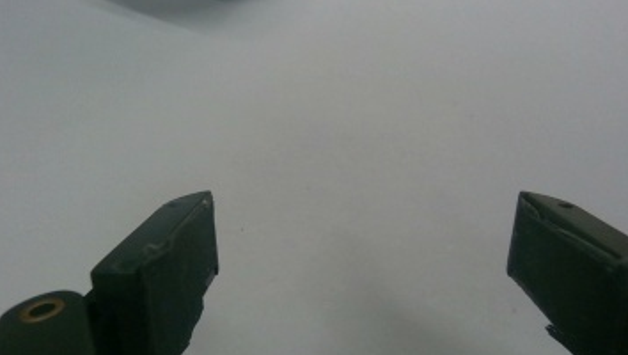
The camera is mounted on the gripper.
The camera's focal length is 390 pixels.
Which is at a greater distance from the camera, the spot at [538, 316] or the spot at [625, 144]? The spot at [625, 144].
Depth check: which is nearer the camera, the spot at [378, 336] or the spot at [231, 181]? The spot at [378, 336].
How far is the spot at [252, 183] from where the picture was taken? 17 cm.
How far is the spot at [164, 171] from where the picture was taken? 17 cm.
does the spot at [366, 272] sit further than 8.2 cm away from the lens Yep.
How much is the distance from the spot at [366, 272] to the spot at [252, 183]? 6 cm.
